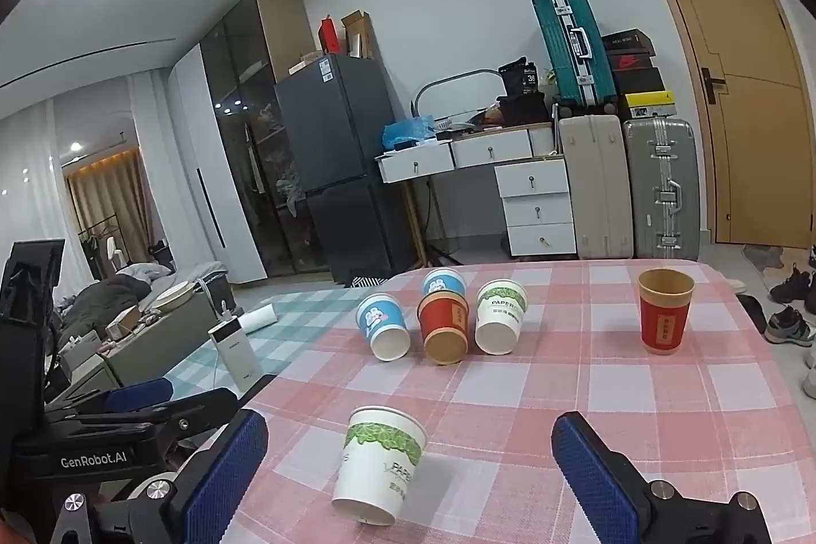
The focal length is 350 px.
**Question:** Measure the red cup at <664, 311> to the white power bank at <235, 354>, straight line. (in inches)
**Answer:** About 29.6 in.

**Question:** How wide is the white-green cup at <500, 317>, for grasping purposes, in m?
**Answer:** About 0.063 m.

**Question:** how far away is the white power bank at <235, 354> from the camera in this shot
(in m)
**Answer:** About 0.677 m.

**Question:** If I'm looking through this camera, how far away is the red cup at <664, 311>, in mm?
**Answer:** About 314 mm.

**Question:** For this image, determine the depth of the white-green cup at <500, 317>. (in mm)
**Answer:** About 420 mm.

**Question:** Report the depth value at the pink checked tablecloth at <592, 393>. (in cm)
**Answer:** About 33.2 cm.

